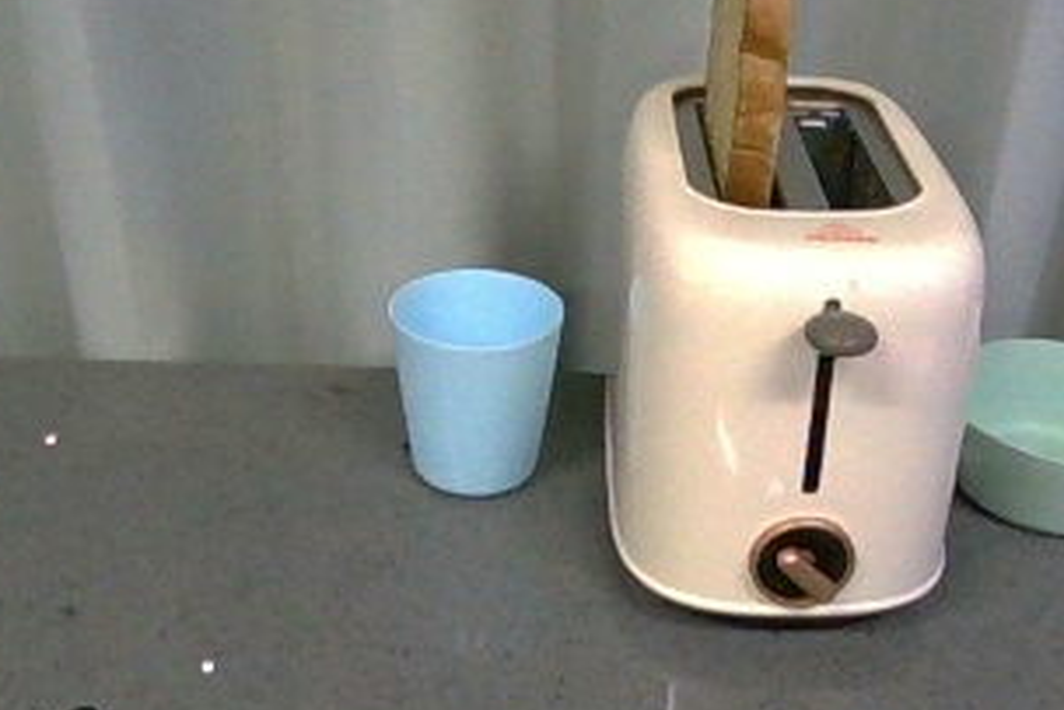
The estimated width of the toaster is 12.7 centimetres.
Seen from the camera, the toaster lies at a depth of 47.8 centimetres.
